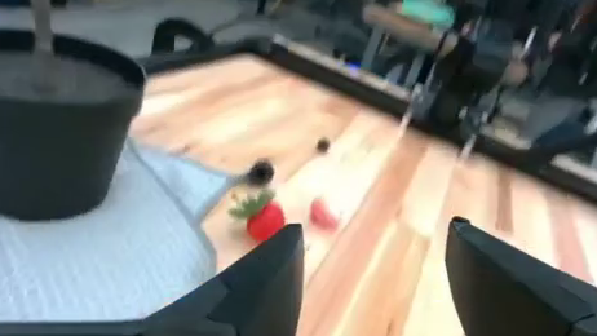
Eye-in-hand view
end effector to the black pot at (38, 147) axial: 13.7 cm.
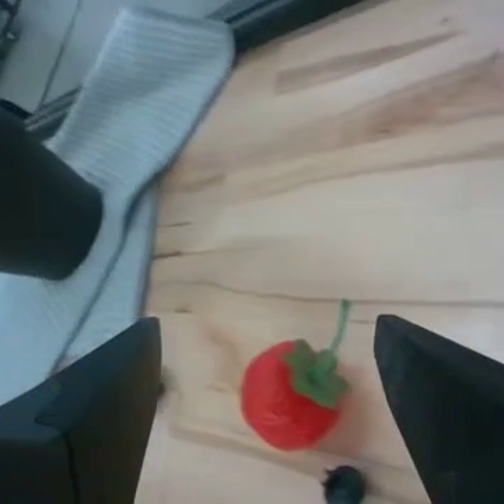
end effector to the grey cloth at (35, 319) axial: 21.8 cm.
